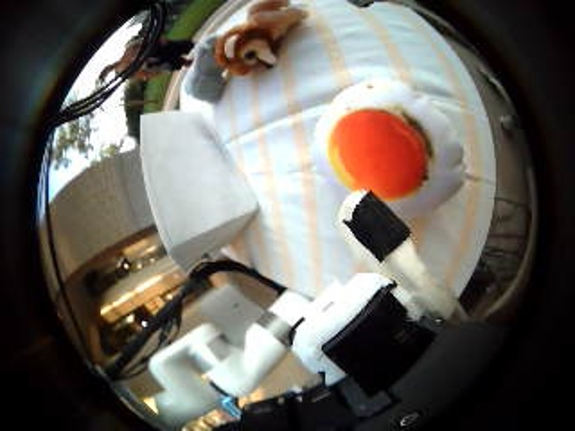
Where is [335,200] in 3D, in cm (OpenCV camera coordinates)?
(5.6, -1.4, 15.2)

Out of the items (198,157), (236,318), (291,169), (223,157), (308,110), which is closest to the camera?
(308,110)

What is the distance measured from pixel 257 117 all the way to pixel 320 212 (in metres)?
0.165

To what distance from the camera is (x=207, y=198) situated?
0.185m

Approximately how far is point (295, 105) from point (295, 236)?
0.182 metres

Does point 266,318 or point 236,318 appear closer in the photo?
point 266,318

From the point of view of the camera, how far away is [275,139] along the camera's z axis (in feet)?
0.562

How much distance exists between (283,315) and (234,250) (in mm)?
229

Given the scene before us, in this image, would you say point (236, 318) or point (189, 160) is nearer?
point (189, 160)

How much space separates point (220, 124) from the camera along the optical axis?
0.769ft

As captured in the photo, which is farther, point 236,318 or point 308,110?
point 236,318

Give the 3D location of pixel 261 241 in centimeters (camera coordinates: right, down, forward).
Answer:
(-5.1, 6.1, 27.9)

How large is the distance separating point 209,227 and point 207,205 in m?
0.033

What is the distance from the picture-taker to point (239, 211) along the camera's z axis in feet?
0.689

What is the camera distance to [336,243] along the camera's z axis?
17.0 centimetres

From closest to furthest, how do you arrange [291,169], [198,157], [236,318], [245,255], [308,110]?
[308,110], [291,169], [198,157], [245,255], [236,318]

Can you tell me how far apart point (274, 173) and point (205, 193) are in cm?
10.7

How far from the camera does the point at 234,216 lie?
201 millimetres

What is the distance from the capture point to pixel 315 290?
0.760ft

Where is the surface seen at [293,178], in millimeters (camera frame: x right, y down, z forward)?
(10, -44, 177)

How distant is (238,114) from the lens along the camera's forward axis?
0.641 feet

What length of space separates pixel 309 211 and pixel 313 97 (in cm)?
13.8

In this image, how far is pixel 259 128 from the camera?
18.1cm
